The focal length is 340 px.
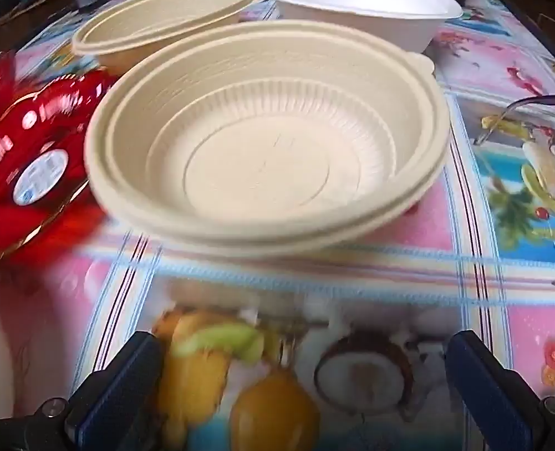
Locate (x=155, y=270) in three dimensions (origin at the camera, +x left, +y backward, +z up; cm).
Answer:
(5.2, -13.7, -1.8)

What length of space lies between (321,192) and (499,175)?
0.10 m

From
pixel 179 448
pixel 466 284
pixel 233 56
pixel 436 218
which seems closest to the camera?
pixel 179 448

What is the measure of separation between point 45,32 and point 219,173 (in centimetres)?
55.1

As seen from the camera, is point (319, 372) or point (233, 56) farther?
point (233, 56)

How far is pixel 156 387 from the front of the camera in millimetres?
108

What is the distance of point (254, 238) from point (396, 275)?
0.07m

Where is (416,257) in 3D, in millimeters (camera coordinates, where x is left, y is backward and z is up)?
(-57, -133, -13)

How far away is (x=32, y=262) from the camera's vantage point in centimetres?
14.3

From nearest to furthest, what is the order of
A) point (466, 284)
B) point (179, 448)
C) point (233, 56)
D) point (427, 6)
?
point (179, 448)
point (466, 284)
point (233, 56)
point (427, 6)

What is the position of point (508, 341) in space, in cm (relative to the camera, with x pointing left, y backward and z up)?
(-9.0, -10.6, -4.5)

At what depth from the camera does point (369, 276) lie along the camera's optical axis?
129 millimetres

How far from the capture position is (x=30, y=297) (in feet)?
0.43

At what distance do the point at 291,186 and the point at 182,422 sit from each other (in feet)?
0.36

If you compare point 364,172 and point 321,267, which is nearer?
point 321,267

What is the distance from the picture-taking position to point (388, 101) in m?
0.15

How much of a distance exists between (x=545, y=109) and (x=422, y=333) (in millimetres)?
225

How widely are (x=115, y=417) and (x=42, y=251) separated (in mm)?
114

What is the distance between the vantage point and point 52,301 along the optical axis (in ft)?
0.43

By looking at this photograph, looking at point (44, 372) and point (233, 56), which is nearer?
point (44, 372)

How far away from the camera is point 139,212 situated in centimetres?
9.9

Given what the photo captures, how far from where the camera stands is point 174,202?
156 mm

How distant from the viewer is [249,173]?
16.6 centimetres
